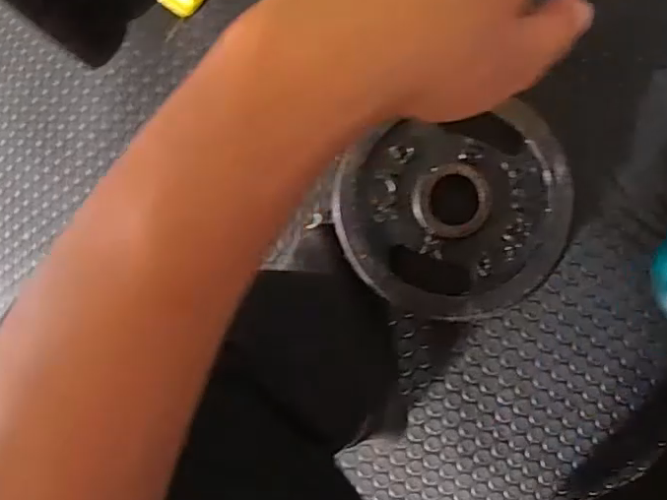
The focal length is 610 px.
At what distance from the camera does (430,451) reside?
0.669 metres

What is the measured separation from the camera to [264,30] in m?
0.169

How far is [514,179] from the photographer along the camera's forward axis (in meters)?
0.580

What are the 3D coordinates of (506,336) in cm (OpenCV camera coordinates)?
(18.6, 9.5, 63.7)

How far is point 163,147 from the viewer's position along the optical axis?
0.548 feet

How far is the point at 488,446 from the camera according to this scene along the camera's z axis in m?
0.654

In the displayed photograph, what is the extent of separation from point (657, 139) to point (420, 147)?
259mm

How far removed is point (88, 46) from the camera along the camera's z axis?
37.8 cm

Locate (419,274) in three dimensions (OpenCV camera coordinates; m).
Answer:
(0.087, 0.025, 0.611)

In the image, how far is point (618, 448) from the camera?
62.3 centimetres

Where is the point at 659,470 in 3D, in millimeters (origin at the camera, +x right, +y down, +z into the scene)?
(337, 241, 551)

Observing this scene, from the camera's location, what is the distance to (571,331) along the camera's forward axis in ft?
2.038

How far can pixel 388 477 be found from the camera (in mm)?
682
